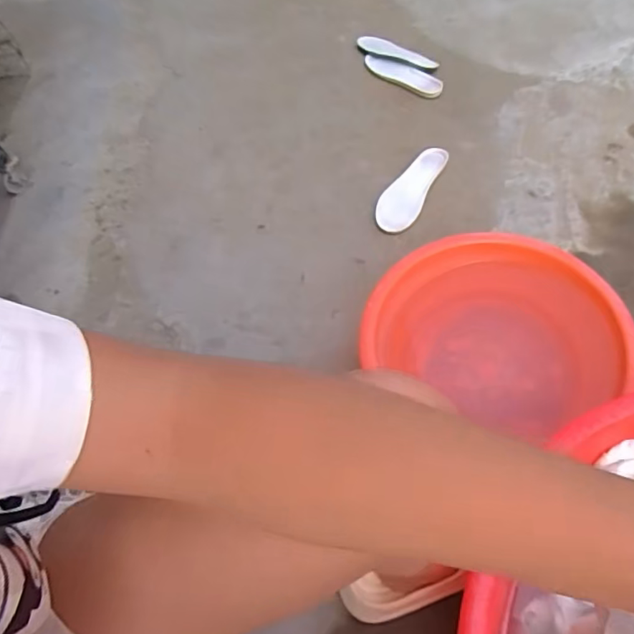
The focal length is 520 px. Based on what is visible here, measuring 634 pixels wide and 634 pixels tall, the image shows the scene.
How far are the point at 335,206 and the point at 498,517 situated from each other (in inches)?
34.46

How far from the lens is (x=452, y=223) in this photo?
0.906 metres

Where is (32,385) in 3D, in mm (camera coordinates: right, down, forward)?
(-91, 22, 186)

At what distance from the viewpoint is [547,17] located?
4.176 ft

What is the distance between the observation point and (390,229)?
3.061 feet

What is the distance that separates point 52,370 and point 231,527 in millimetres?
100

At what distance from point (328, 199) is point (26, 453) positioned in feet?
2.838

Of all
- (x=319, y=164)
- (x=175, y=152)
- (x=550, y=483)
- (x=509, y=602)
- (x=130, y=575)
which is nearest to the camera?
(x=550, y=483)

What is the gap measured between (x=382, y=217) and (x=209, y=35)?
0.966 meters

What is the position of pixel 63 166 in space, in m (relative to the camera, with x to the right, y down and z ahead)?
(-0.550, -0.339, 1.232)

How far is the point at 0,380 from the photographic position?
0.182 metres

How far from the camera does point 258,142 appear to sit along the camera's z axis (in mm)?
1116

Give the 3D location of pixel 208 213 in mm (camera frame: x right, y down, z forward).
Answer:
(-205, -209, 1060)

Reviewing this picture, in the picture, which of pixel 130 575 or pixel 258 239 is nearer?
pixel 130 575

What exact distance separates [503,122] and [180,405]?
1.060m

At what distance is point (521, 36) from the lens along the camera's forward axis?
1.245 meters

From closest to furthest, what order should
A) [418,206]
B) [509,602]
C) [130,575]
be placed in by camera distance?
1. [130,575]
2. [509,602]
3. [418,206]

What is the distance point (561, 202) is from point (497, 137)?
217 mm

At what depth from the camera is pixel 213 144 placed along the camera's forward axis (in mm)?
1198

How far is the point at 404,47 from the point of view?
1237mm

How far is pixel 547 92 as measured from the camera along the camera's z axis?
1091 mm

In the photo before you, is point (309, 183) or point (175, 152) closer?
point (309, 183)

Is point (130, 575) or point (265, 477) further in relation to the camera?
point (130, 575)
